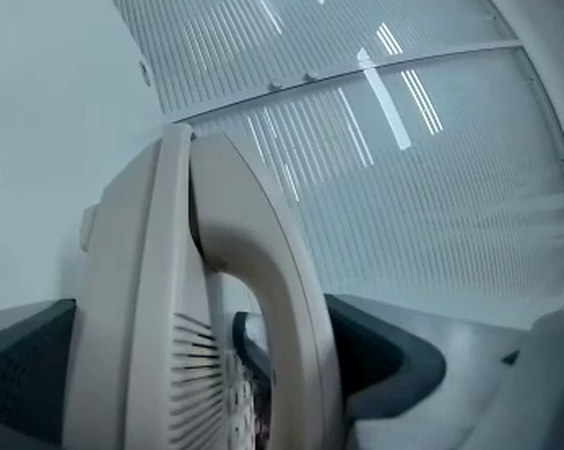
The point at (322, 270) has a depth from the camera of 65 centimeters.
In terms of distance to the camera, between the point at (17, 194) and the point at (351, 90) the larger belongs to the point at (351, 90).
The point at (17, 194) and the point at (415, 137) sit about 86 centimeters from each other.
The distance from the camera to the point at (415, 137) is 70 centimeters.
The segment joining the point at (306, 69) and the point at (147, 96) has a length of 45 centimeters.
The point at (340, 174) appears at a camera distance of 66 centimeters.
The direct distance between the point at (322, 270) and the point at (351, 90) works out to 51 centimeters.
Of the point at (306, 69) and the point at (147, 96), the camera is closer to the point at (147, 96).
